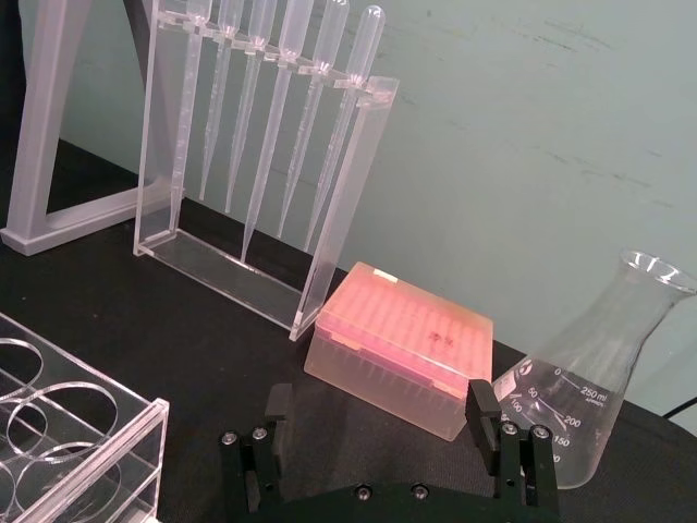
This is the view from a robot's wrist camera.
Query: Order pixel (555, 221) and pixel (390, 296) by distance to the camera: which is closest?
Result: pixel (390, 296)
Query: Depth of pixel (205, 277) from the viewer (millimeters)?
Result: approx. 354mm
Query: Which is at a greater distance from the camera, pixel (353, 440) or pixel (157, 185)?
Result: pixel (157, 185)
